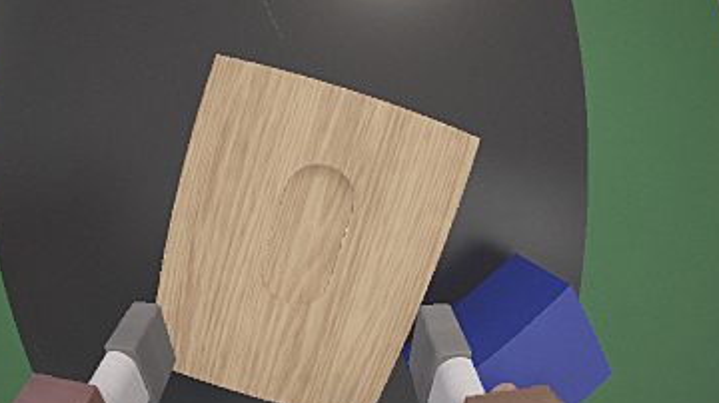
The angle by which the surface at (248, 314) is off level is 0 deg.
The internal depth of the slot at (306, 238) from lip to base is 4 mm.
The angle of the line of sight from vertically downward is 9 deg.
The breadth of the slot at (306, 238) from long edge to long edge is 33 mm.
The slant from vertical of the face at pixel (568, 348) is 90 deg.
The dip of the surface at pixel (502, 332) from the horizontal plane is 89 deg.
